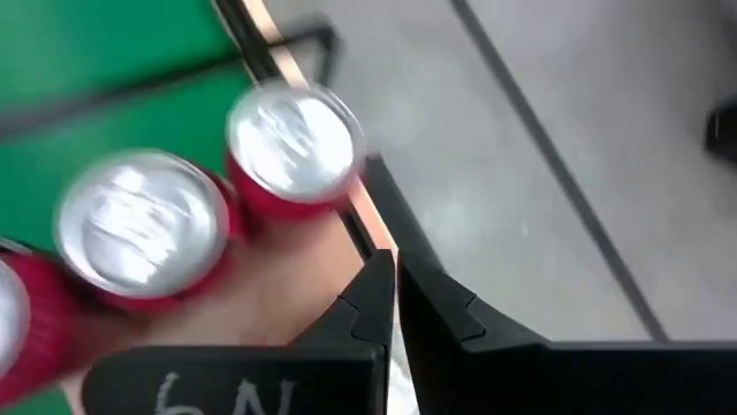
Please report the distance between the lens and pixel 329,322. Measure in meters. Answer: 0.064 m
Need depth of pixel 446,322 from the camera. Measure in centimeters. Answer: 6.4 cm
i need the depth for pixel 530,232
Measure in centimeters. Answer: 136.4 cm
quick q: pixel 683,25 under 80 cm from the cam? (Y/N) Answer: N
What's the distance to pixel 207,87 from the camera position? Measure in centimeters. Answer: 34.0 cm
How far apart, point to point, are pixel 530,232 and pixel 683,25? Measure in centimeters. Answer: 154.8 cm
